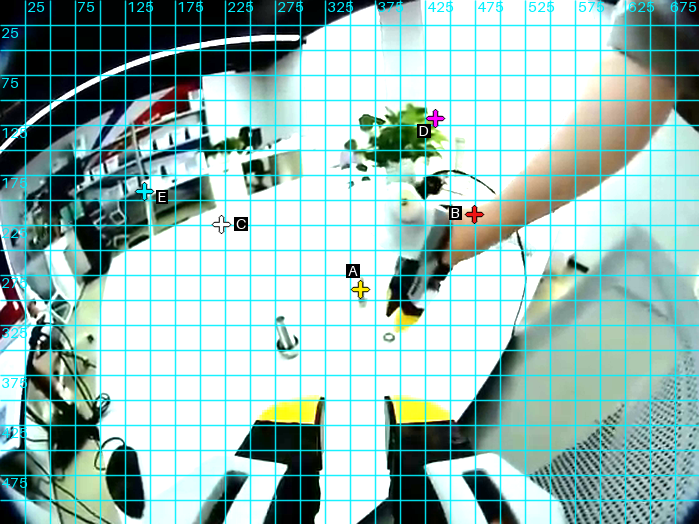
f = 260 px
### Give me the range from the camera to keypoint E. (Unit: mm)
2122 mm

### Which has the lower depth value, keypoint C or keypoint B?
keypoint B

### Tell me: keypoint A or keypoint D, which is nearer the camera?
keypoint A

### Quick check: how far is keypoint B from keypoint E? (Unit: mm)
3067 mm

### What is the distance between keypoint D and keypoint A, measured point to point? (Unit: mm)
851 mm

